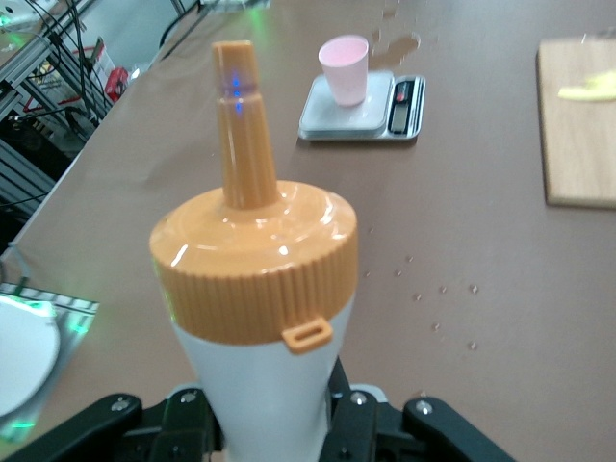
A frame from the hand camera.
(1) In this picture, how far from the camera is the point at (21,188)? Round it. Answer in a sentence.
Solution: Looking through the camera, the point at (21,188) is about 148cm away.
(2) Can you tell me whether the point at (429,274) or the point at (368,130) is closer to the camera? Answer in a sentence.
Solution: Depth-wise, of the point at (429,274) and the point at (368,130), the nearer is the point at (429,274).
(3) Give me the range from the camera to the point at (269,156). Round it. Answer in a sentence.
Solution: From the viewpoint of this photo, the point at (269,156) is 8cm away.
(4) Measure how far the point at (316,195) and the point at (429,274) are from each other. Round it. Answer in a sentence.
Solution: The point at (316,195) and the point at (429,274) are 41cm apart.
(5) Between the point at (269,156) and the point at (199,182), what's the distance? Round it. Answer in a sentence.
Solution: The Euclidean distance from the point at (269,156) to the point at (199,182) measures 62cm.
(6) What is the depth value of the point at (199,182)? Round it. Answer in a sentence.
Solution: The range from the camera to the point at (199,182) is 67cm.
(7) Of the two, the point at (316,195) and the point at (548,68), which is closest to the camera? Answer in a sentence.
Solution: Of the point at (316,195) and the point at (548,68), the shallower in depth is the point at (316,195).
